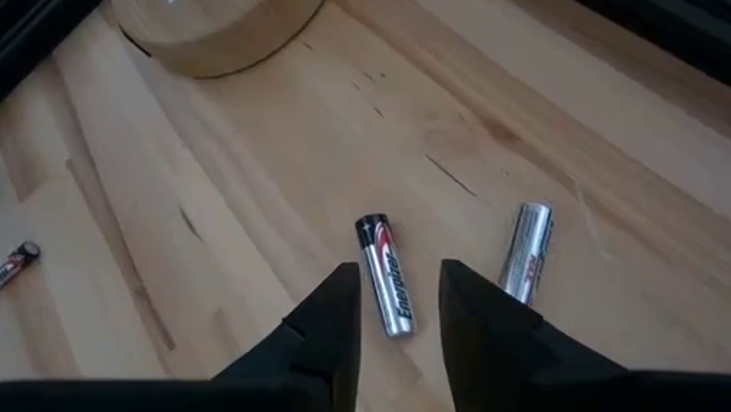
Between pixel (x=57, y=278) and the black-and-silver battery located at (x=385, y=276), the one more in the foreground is the black-and-silver battery located at (x=385, y=276).
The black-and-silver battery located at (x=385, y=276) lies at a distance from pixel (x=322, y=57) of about 124 millimetres.
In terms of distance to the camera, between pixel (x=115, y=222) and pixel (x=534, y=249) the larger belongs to pixel (x=115, y=222).
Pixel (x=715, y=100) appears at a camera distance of 173 millimetres.
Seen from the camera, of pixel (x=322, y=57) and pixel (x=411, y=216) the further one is pixel (x=322, y=57).
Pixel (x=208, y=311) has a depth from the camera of 216 millimetres.
